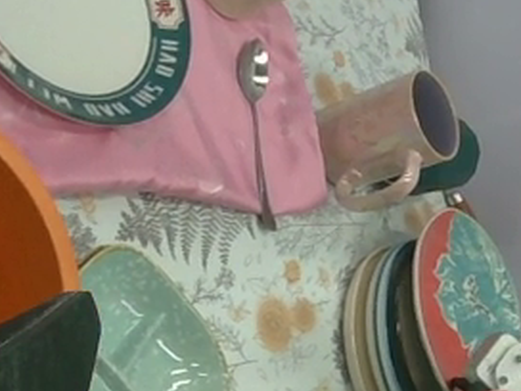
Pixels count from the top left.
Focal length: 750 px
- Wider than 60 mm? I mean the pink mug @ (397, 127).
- yes
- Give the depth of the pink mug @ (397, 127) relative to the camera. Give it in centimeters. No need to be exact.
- 66 cm
